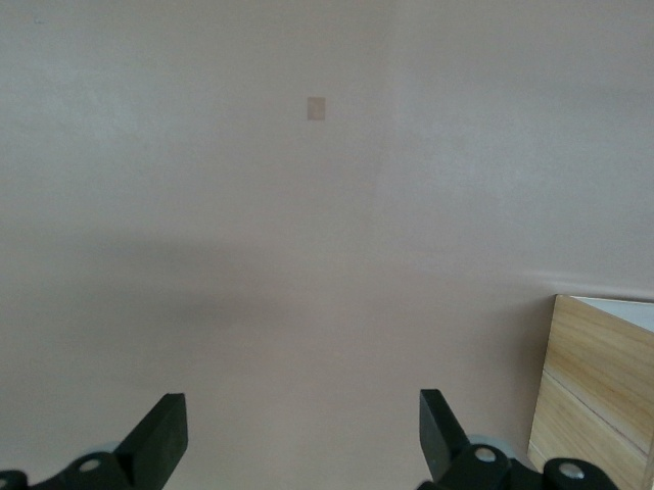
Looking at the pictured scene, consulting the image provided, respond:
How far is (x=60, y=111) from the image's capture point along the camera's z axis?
20.75 inches

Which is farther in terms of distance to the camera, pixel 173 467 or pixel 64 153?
pixel 64 153

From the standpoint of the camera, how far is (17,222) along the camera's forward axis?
1.800 ft

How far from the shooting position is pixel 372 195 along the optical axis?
54.3 cm

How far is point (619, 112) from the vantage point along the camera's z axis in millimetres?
524

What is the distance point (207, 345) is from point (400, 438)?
32.1 centimetres

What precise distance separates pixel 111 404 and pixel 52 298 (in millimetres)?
180

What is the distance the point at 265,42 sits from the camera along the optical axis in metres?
0.514

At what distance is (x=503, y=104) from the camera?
20.62 inches

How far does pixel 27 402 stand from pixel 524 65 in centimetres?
85.6

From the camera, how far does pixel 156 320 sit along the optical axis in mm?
570

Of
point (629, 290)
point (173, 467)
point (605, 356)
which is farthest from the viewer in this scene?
point (629, 290)

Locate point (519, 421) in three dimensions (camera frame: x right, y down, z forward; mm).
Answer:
(286, 259, 592)

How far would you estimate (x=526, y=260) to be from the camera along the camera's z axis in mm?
556

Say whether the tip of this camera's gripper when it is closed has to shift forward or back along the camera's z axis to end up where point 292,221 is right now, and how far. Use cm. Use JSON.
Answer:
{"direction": "forward", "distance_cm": 38.5}

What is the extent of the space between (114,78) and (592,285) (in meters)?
0.717

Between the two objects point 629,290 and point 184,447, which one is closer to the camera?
point 184,447

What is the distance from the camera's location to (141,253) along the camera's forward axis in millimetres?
556

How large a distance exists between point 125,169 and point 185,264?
0.153 metres

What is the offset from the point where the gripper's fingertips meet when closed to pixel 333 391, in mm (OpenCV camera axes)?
(15, 149, 422)

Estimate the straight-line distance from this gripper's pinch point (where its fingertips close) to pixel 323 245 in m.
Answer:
0.395

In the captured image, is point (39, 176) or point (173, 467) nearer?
point (173, 467)

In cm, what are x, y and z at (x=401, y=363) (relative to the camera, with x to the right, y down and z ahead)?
(10.4, 16.8, 57.9)

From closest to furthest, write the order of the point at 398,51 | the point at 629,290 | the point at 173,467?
the point at 173,467 < the point at 398,51 < the point at 629,290

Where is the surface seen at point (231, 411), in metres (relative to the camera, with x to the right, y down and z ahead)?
(-0.148, 0.244, 0.592)

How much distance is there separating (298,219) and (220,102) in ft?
0.616

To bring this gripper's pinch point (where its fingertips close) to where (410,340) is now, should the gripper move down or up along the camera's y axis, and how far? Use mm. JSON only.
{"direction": "down", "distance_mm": 70}
